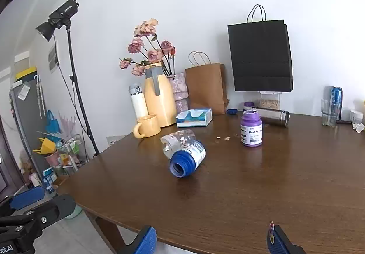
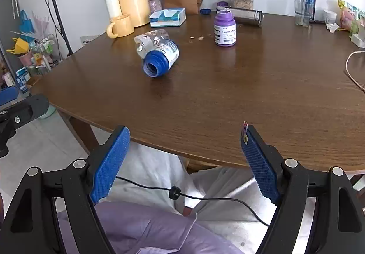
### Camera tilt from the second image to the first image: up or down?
up

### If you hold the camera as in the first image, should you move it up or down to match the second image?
down

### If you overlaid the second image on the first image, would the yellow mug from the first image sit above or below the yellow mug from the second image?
below

